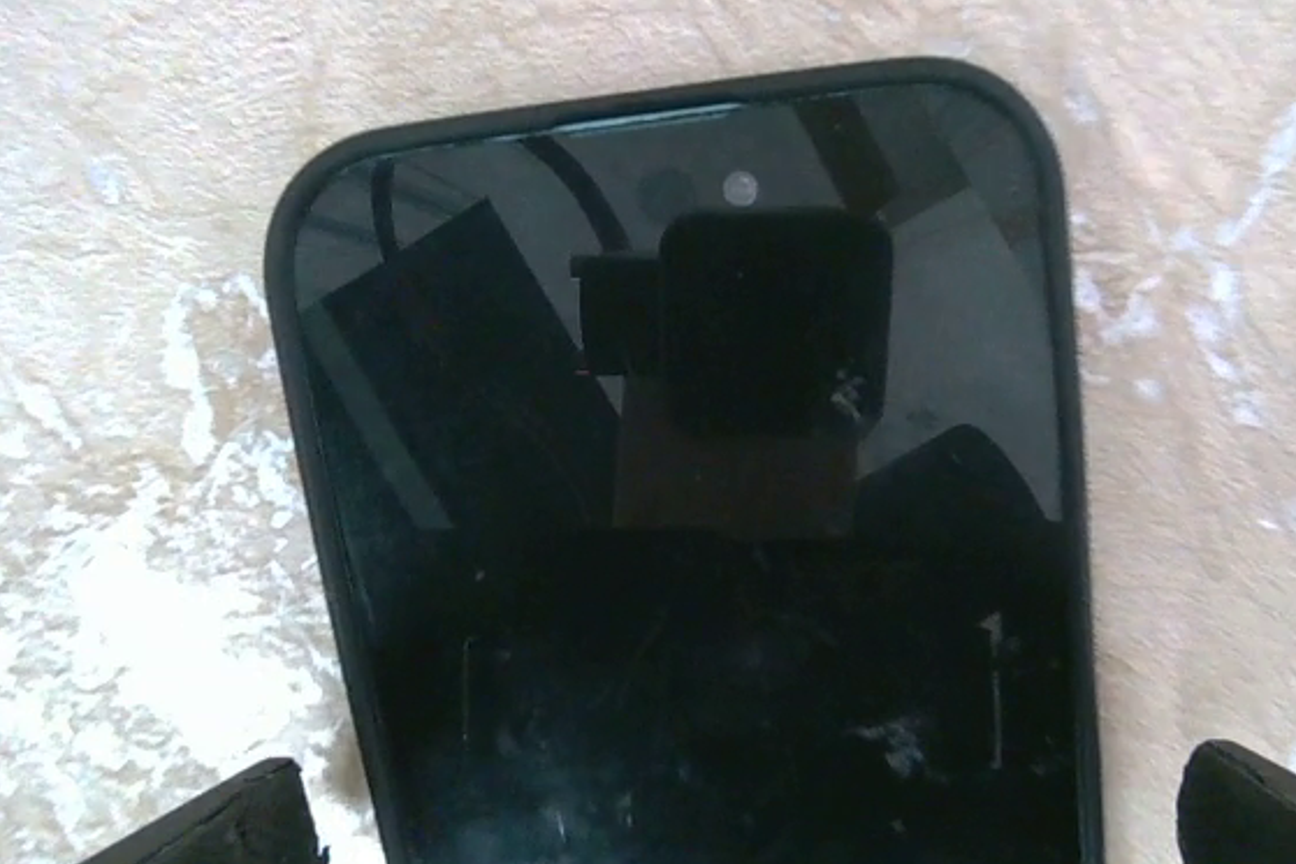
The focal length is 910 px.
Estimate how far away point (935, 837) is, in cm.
9.9
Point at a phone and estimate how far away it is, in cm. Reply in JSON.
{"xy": [685, 385], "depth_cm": 9.3}
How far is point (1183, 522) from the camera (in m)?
0.099
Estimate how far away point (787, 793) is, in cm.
9.9
